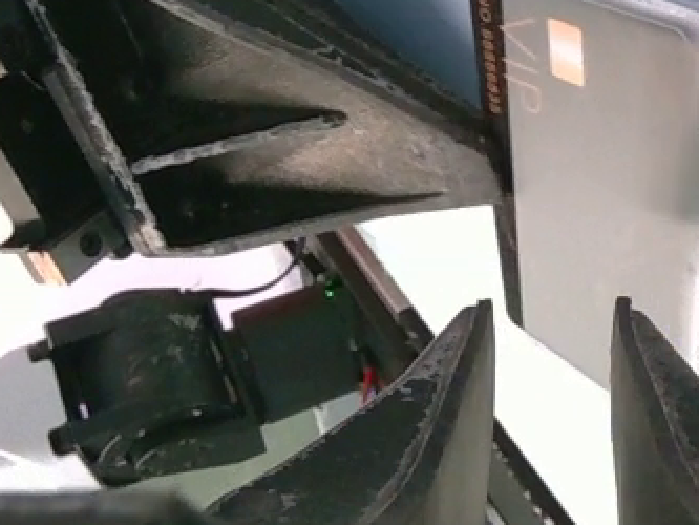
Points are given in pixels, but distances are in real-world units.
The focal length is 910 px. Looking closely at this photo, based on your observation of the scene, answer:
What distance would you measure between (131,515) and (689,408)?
0.236 feet

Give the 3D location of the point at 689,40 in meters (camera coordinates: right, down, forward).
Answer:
(0.051, -0.034, 0.129)

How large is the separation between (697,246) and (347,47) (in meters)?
0.084

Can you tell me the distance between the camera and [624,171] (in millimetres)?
156

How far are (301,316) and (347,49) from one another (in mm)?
303

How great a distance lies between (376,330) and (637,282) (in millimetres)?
296

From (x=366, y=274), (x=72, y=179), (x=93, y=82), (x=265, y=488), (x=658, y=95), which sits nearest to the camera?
(x=265, y=488)

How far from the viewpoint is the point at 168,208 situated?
0.216 metres

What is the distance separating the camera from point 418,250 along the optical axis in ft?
1.233

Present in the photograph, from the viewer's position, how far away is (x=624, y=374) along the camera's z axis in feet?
0.381

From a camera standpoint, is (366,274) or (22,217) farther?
(366,274)

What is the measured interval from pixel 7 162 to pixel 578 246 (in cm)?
12.1

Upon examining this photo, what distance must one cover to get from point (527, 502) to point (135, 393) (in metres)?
0.198

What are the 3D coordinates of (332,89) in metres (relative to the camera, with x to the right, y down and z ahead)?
(-0.003, -0.035, 0.189)

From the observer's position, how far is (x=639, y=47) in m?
0.139

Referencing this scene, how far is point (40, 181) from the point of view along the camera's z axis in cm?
21.6

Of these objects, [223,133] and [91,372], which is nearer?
[223,133]

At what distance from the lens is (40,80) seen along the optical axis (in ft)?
0.705

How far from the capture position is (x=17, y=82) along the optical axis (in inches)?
8.48

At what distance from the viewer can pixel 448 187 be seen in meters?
0.191

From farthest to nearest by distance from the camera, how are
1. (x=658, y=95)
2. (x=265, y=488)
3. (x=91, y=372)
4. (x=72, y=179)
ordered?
(x=91, y=372)
(x=72, y=179)
(x=658, y=95)
(x=265, y=488)

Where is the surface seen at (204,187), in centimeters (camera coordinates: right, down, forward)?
(-3.2, -1.7, 22.0)

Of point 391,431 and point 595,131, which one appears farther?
point 595,131
